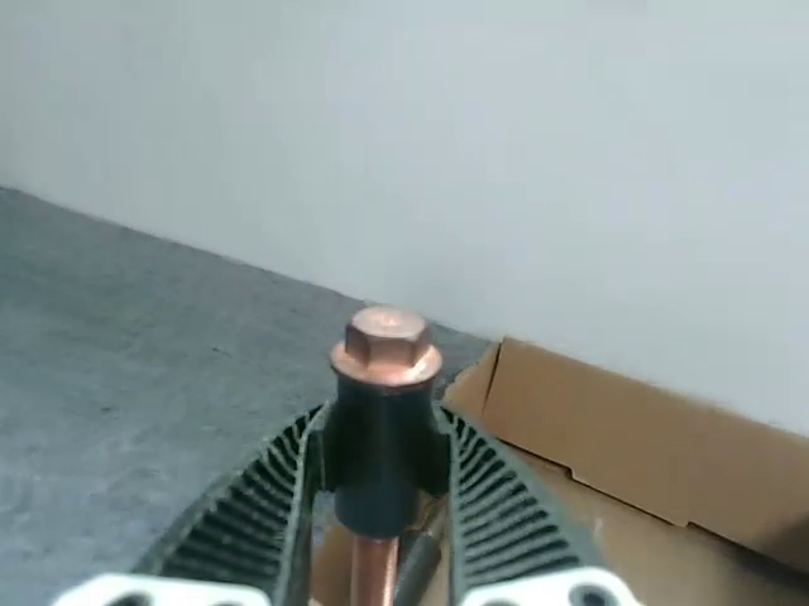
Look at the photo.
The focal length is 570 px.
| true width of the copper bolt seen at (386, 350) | 1.9 centimeters |
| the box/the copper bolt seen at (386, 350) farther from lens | the box |
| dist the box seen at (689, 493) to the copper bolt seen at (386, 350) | 19.4 centimeters |
